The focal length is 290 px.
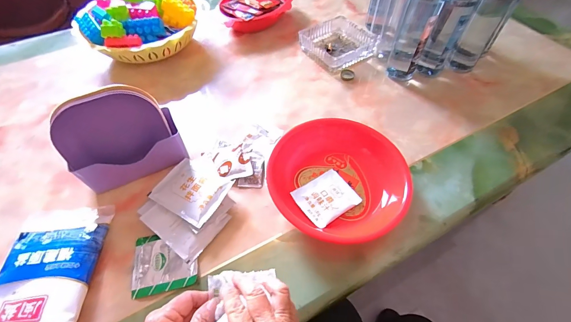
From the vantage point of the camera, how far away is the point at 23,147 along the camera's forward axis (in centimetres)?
47.5

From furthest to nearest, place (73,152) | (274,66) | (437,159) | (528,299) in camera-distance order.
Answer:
1. (528,299)
2. (274,66)
3. (437,159)
4. (73,152)

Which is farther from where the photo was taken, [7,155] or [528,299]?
[528,299]

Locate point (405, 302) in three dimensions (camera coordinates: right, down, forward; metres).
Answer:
(0.317, 0.374, 0.758)

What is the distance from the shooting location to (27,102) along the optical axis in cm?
53.4

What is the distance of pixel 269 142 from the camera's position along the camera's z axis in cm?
46.3

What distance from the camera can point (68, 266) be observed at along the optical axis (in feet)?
1.095

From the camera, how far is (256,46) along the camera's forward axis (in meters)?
0.631

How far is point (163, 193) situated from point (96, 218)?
0.299 feet

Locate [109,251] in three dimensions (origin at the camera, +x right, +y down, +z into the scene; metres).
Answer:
(-0.227, 0.116, 0.370)

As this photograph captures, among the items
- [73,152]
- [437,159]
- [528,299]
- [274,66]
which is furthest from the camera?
[528,299]

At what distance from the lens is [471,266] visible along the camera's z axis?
794mm

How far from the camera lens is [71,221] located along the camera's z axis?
37.8 cm

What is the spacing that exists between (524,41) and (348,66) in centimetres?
38.8

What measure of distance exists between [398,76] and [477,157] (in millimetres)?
214

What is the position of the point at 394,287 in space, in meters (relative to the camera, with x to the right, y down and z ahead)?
(0.300, 0.346, 0.786)

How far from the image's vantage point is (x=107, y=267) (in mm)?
360

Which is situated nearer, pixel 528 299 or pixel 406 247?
pixel 406 247

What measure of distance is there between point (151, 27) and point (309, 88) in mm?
315

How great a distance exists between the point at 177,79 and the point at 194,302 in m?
0.427

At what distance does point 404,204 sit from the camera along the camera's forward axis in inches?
14.48

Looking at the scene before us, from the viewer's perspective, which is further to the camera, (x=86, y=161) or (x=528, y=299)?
(x=528, y=299)

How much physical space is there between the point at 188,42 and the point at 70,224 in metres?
0.409
